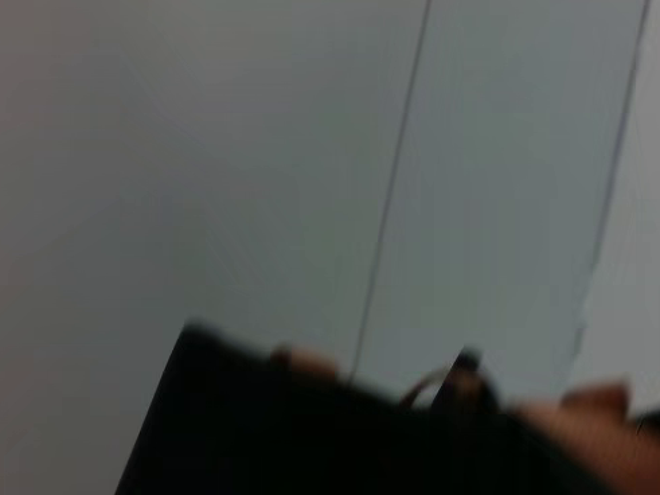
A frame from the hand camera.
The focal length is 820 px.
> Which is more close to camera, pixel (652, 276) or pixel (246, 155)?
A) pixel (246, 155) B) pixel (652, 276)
A
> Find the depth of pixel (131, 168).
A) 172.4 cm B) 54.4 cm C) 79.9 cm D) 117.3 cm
B
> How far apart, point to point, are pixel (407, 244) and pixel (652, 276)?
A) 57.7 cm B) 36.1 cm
B
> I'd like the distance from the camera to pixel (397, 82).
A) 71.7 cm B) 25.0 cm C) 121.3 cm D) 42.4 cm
A
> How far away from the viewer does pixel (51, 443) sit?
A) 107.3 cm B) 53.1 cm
B
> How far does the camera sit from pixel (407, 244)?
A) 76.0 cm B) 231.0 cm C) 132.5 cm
A
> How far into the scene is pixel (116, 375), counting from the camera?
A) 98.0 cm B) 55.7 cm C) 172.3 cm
B
